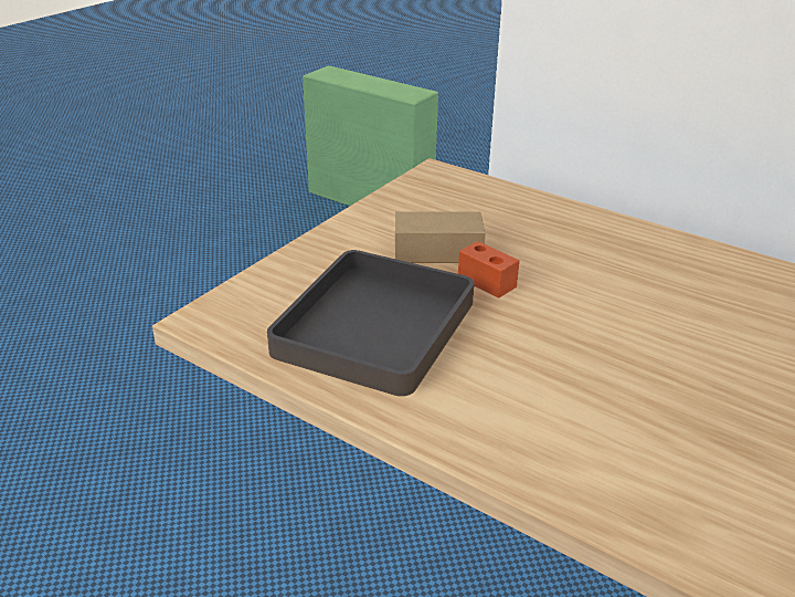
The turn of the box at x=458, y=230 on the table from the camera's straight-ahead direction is 89 deg.
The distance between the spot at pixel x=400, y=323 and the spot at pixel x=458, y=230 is 17.1 cm.
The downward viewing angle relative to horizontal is 33 deg.
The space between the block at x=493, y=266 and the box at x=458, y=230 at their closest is 1.0 cm.
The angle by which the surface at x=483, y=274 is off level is 90 deg.
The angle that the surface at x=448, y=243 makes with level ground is 90 deg.
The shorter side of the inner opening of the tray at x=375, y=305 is 16.2 cm.
